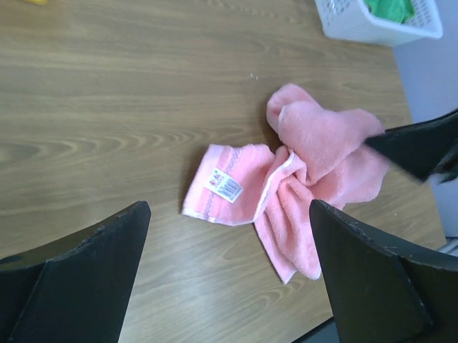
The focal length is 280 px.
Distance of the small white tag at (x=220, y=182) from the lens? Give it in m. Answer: 0.347 meters.
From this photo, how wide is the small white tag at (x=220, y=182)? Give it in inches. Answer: 1.1 inches.
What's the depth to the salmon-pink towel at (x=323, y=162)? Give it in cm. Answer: 37.5 centimeters.
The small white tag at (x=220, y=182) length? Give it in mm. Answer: 46 millimeters.
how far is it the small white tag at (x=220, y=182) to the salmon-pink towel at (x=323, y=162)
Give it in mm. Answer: 144 millimeters.
